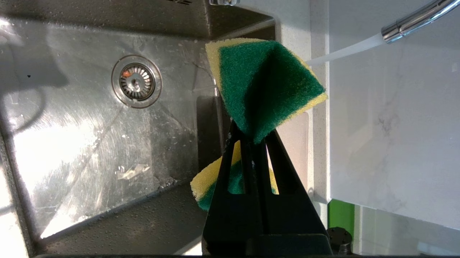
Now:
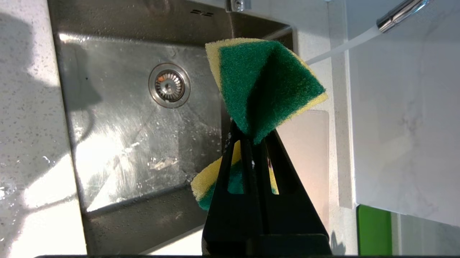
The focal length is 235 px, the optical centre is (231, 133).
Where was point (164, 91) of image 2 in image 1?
[130, 88]
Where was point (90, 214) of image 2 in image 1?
[46, 241]
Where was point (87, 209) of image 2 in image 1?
[41, 235]
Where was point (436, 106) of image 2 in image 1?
[410, 108]
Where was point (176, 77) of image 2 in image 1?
[144, 72]
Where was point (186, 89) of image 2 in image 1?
[157, 85]
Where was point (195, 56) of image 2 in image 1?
[166, 47]
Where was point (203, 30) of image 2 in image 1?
[177, 19]
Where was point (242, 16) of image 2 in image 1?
[224, 6]
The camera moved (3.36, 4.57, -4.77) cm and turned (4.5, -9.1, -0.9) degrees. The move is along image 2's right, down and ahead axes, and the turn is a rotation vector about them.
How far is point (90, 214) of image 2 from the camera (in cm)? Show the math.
Same point in image 1: (46, 241)
Lens distortion: small
With the camera's turn undone = (46, 241) rotated by (-4.5, 9.1, 0.9) degrees = (93, 249)
Disparity in y = 249 − 214 = 35 px
Pixels from centre = 249 − 133 = 116 px
Depth = (focal length × move down − pixels from centre × move ahead) ÷ disparity = (235 × 4.57 − 116 × (-4.77)) ÷ 35 = (1073.95 − (-553.32)) ÷ 35 = 1627.27 ÷ 35 = 46.5 cm
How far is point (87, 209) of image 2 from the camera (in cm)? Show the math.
Same point in image 1: (41, 235)
Lens distortion: small
With the camera's turn undone = (41, 235) rotated by (-4.5, 9.1, 0.9) degrees = (89, 243)
Disparity in y = 243 − 209 = 34 px
Pixels from centre = 243 − 133 = 110 px
Depth = (focal length × move down − pixels from centre × move ahead) ÷ disparity = (235 × 4.57 − 110 × (-4.77)) ÷ 34 = (1073.95 − (-524.7)) ÷ 34 = 1598.65 ÷ 34 = 47.0 cm
